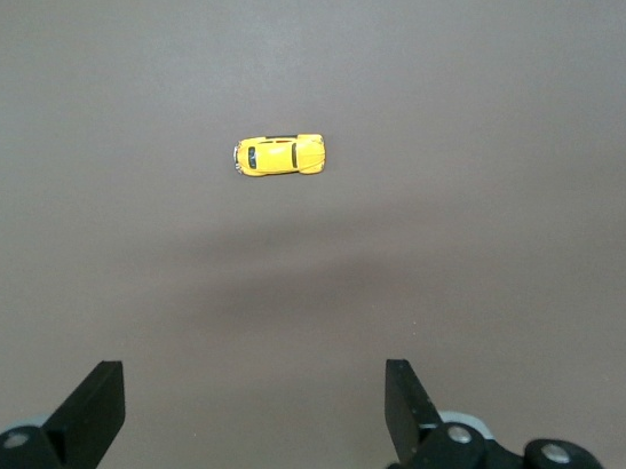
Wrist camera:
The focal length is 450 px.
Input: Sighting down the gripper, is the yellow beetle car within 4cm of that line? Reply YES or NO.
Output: NO.
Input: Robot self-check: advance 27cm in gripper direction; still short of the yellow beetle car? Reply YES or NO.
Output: YES.
